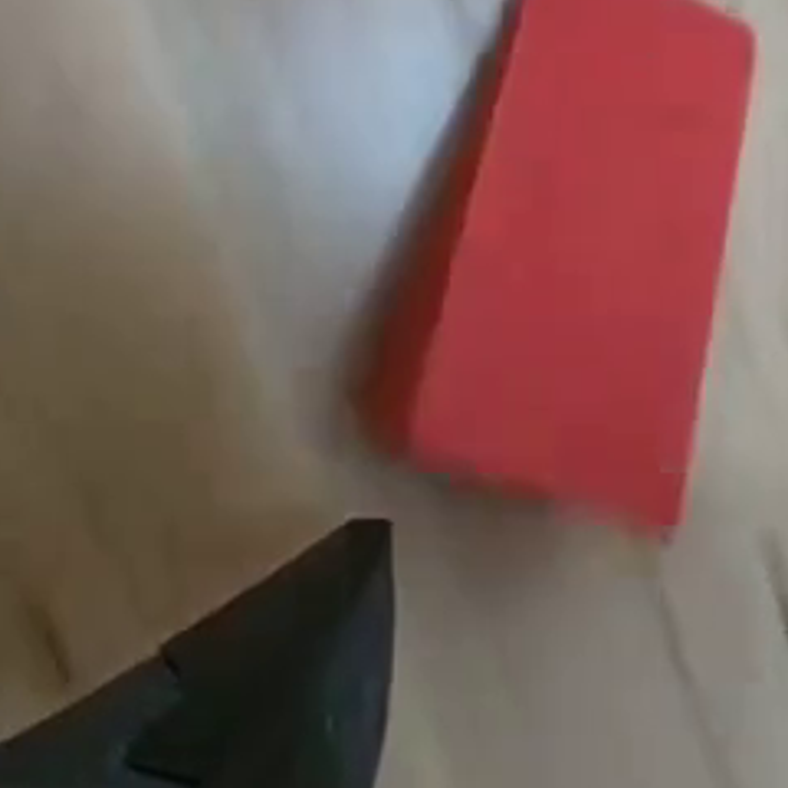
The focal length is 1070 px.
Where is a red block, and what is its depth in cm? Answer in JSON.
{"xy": [549, 320], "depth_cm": 12.0}
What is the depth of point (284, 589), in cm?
8.5
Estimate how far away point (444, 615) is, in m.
0.13
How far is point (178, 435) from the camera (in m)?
0.12
